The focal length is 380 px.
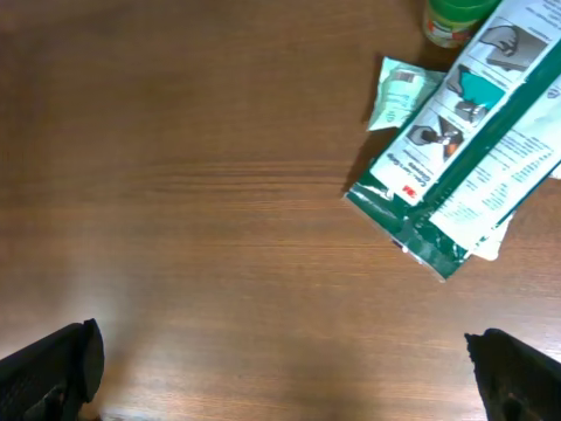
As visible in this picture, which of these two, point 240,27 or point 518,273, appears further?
point 240,27

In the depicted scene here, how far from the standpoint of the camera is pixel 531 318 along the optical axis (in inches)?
15.33

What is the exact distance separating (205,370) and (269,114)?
1.096 ft

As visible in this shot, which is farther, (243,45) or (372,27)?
(243,45)

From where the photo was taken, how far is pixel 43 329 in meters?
0.551

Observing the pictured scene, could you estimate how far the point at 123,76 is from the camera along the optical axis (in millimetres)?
531

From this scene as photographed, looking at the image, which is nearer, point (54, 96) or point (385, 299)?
point (385, 299)

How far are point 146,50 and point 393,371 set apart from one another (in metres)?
0.518

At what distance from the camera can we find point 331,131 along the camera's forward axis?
0.452 m

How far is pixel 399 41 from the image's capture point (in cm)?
43.6

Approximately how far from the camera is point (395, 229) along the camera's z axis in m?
0.408

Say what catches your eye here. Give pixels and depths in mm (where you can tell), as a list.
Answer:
- green-and-white printed plastic packet (494, 130): 356 mm
- green-lidded jar (459, 15)
- small pale green sachet (401, 94): 405 mm

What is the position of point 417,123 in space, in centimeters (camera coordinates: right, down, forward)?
(14.1, -9.0, 38.9)

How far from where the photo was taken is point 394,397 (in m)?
0.422

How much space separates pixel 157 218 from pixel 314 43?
30.1cm

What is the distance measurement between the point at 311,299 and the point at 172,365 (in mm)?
207

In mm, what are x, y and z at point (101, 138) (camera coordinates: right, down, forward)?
(-255, -102, 537)

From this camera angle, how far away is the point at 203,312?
19.12 inches
